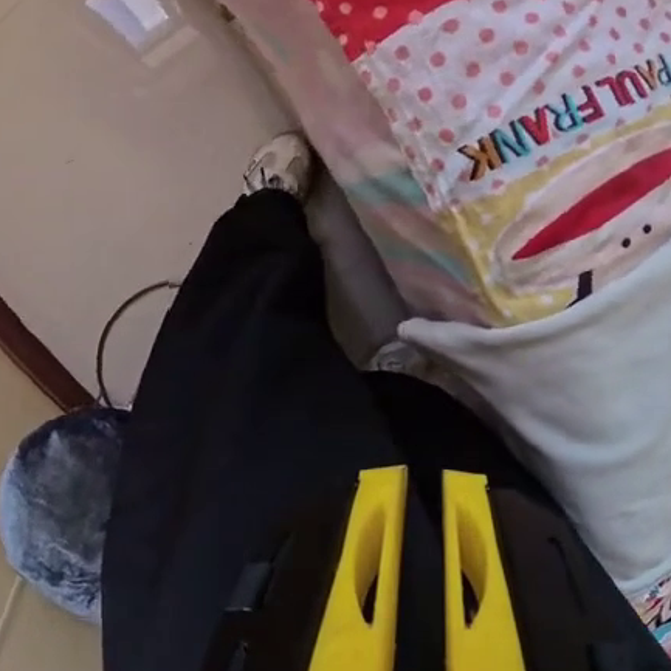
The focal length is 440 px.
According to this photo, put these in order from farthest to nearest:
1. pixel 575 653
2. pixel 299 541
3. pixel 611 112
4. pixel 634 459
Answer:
pixel 634 459 > pixel 611 112 > pixel 299 541 > pixel 575 653

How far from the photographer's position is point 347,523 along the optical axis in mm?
95

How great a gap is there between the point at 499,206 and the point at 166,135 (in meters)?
0.693

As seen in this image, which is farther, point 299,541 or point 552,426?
point 552,426

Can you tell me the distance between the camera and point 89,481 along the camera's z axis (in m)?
0.392

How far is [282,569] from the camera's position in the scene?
0.082 metres

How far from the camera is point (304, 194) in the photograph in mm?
743

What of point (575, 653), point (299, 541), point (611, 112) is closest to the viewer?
point (575, 653)

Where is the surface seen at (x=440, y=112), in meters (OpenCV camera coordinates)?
(0.053, -0.132, 0.241)

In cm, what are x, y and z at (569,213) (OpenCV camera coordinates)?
(13.8, -8.5, 25.0)

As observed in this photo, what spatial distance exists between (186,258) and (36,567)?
0.568 m

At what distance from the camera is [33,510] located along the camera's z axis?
1.292ft

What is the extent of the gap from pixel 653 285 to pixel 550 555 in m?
0.276

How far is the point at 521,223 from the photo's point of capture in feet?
0.847

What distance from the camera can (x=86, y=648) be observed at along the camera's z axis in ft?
1.478

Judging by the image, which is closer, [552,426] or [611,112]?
[611,112]

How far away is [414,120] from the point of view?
0.253m

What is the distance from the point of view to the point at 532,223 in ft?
0.840

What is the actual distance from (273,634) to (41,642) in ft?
1.988

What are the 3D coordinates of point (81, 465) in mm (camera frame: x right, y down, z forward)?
(-253, 107, 386)

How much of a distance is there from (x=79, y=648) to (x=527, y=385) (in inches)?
25.24

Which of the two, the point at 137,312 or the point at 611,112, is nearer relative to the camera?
the point at 611,112

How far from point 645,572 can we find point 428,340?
0.401 meters
